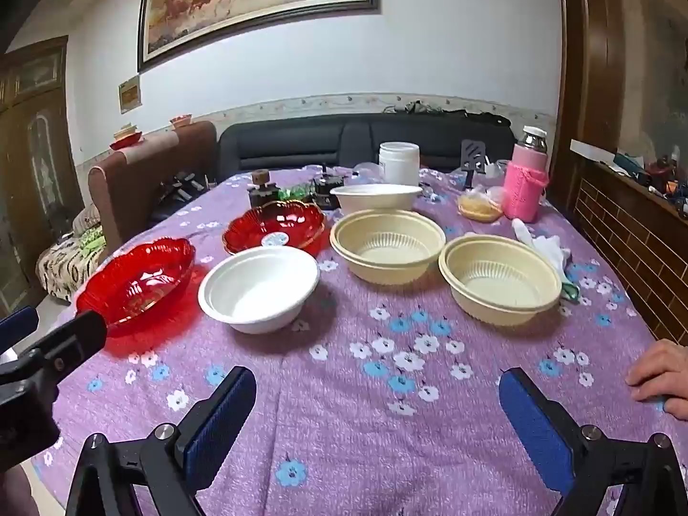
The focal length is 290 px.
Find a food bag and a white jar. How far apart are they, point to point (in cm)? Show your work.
Food bag: at (480, 206), depth ≈ 50.8 cm
White jar: at (398, 161), depth ≈ 54.8 cm
Offset in the image plane ≈ 17.9 cm
Depth offset = 54.8 − 50.8 = 4.0 cm
Straight-line distance = √(offset in the image plane² + depth offset²) = √(17.9² + 4.0²) = 18.3 cm
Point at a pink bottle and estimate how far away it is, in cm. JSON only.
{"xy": [525, 183], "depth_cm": 46.9}
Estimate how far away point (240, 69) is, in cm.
140.6
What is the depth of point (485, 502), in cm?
15.1
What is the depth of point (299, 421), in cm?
20.9
